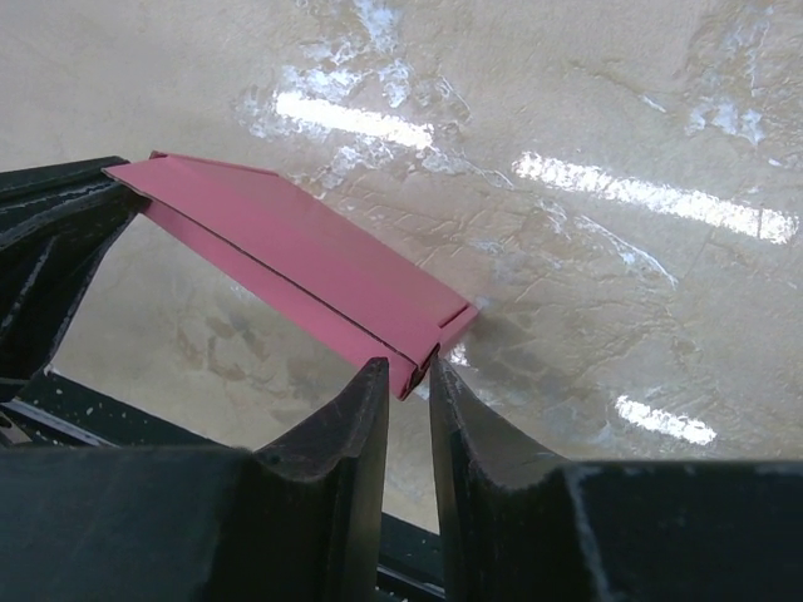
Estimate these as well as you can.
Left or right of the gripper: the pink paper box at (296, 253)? I'd say left.
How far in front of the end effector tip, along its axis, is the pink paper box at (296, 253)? Approximately 42 mm.
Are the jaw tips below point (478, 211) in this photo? Yes.
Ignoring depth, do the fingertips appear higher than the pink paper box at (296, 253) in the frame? No.
